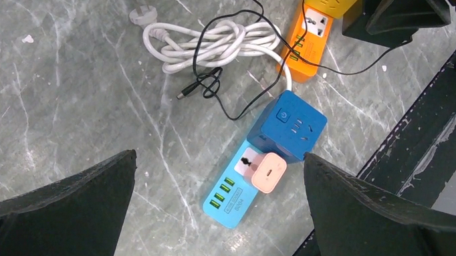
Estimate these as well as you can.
Which of the two, the teal power strip near (232, 194) or the blue plug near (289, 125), is farther from the gripper's fingertips right now? Answer in JSON.
Answer: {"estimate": "teal power strip"}
Which side should the orange power strip near (309, 48) be moved toward, right or left in this photo, to come in line with the gripper? Answer in JSON.
Answer: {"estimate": "left"}
Starting from the orange power strip near (309, 48), which way in the image do you go to reach the teal power strip near (232, 194): up or down? Answer in JSON.
Answer: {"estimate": "down"}
